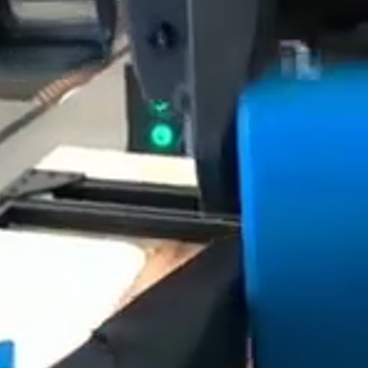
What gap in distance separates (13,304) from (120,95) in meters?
3.31

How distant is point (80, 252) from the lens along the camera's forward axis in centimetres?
54.4

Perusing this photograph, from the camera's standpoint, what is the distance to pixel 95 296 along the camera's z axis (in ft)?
1.81

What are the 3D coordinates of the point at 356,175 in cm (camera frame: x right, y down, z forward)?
(1.8, -0.1, 8.3)

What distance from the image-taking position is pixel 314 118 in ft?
0.27

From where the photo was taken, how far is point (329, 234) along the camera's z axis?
0.279ft

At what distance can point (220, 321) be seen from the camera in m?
0.08

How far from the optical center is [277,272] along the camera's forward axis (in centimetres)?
8.7

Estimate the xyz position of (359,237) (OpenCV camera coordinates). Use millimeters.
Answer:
(19, 6, 84)

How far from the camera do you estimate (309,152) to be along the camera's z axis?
0.08 metres

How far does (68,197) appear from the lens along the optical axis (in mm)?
779

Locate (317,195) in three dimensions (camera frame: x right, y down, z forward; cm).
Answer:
(1.4, 0.1, 8.5)

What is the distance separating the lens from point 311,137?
0.08 m
